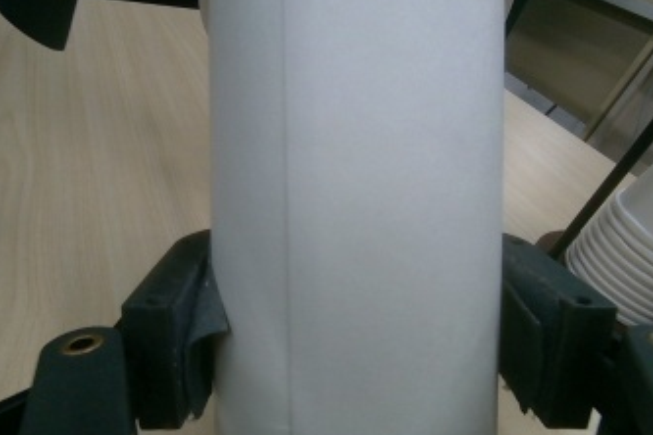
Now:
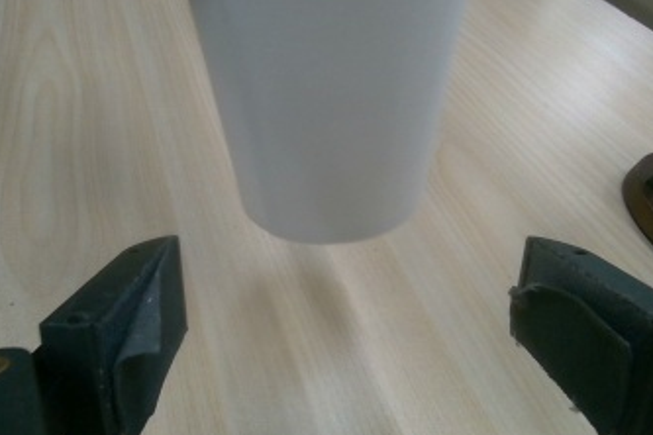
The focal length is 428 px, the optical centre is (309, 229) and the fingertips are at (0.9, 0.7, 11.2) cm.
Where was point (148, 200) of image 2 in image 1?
[87, 273]
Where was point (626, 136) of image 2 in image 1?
[531, 216]
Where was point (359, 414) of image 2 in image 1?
out of view
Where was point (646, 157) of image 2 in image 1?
[546, 235]
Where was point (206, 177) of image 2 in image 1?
[146, 251]
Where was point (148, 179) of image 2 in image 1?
[89, 253]
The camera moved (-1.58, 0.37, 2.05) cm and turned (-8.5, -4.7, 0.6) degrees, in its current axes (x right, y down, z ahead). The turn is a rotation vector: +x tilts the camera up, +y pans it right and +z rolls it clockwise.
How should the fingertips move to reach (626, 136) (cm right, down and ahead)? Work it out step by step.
In image 1: (531, 216)
Lens distortion: small
Corrected for the turn = (531, 216) rotated by (8.5, 4.7, -0.6) degrees = (581, 147)
Disparity in x = 581 - 626 = -45 px
Pixels from centre = 581 - 309 = 272 px
Depth = (focal length * move right - pixels from centre * move ahead) / disparity = (428 * (-1.58) - 272 * 2.05) / (-45) = (-676.24 - 557.6) / (-45) = -1233.84 / (-45) = 27.4 cm
Right of the camera ~ 20.6 cm
Down from the camera ~ -6.0 cm
From the fingertips = (right, down, depth) - fingertips = (20.6, -6.0, 27.4) - (0.9, 0.7, 11.2) = (19.7, -6.7, 16.2) cm
Would the fingertips close on that exact spot? no
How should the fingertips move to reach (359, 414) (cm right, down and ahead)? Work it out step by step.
In image 1: out of view, so can't triangulate
Depth by eye ~ 13.2 cm
Right of the camera = (x - centre x) * depth / focal length = (359 - 309) * 13.2 / 428 = 1.5 cm
Down from the camera = (y - centre y) * depth / focal length = (414 - 229) * 13.2 / 428 = 5.7 cm
From the fingertips = (right, down, depth) - fingertips = (1.5, 5.7, 13.2) - (0.9, 0.7, 11.2) = (0.6, 5.0, 2.0) cm
Would the fingertips close on that exact spot? no
